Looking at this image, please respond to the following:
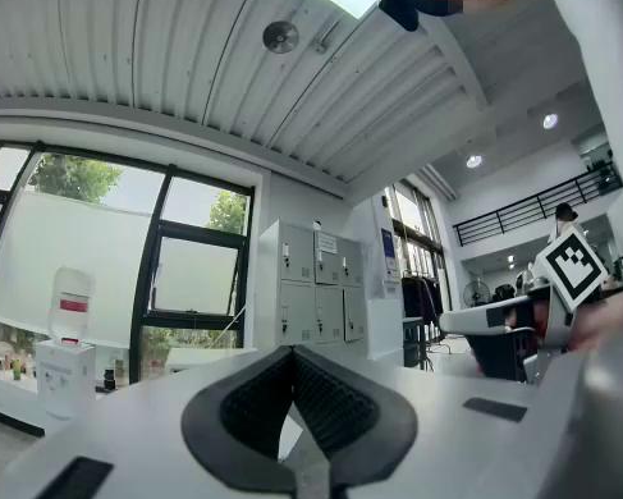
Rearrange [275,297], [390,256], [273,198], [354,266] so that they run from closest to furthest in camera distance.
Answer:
[275,297], [354,266], [273,198], [390,256]

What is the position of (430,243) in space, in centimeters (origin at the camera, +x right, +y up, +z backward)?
(347.6, 17.9, -527.0)

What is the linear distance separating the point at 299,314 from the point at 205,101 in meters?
2.073

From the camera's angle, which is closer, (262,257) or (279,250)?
(279,250)

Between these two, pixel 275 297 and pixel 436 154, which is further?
pixel 436 154

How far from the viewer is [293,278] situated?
1.362 metres

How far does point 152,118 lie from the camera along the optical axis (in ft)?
4.259

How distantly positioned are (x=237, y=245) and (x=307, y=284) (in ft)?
3.192

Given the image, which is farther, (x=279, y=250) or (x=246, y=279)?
(x=246, y=279)

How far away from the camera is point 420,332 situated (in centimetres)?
245.2

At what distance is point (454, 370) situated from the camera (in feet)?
6.860

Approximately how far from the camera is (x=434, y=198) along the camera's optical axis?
6577 millimetres

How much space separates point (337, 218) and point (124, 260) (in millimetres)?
2466

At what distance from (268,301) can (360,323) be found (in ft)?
2.777

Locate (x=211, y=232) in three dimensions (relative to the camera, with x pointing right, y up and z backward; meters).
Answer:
(-1.014, 0.182, -1.811)

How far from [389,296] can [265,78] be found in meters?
3.094

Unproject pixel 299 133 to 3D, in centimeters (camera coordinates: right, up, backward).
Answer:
(-10.6, 127.5, -194.7)

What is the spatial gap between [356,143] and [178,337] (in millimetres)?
2790

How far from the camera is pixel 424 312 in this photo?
2.682m

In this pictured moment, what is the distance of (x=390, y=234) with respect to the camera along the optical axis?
3.358m

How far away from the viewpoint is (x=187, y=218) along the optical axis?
5.768 feet

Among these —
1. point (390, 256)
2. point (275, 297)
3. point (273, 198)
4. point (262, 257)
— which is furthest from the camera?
point (390, 256)

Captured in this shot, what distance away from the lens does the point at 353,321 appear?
158.7cm
